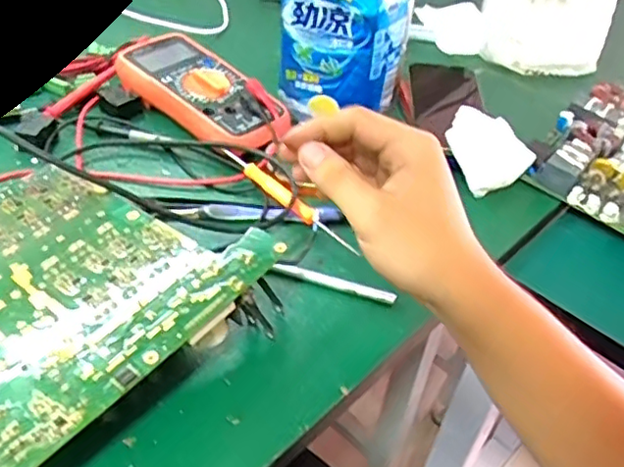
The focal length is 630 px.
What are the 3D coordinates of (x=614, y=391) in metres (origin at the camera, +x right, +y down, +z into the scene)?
(0.160, 0.084, 0.330)

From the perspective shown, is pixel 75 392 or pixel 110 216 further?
pixel 110 216

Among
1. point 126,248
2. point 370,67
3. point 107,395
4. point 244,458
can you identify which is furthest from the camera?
point 370,67

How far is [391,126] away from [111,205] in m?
0.192

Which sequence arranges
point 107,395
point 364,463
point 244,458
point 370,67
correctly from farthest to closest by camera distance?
point 364,463, point 370,67, point 244,458, point 107,395

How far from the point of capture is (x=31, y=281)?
1.177ft

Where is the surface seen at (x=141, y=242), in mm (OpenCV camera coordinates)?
(-103, 6, 379)

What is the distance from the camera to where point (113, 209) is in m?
0.406

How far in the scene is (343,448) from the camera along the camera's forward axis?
3.368 ft

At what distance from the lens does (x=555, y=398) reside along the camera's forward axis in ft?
1.086

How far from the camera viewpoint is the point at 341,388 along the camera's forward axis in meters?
0.378

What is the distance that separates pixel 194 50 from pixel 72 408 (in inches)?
16.29

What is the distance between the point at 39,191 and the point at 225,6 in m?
0.484

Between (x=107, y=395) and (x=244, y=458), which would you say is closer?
(x=107, y=395)

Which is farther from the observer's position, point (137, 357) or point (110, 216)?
point (110, 216)

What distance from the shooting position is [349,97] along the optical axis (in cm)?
55.6

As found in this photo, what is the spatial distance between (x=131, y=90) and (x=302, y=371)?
346 mm

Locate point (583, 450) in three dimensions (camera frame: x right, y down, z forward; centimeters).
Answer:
(14.3, 11.4, 32.9)

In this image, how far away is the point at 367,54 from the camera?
0.526m

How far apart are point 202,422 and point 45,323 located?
102 millimetres

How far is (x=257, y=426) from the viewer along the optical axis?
1.170 feet

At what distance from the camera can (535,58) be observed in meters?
0.748

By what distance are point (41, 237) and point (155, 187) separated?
0.143 m
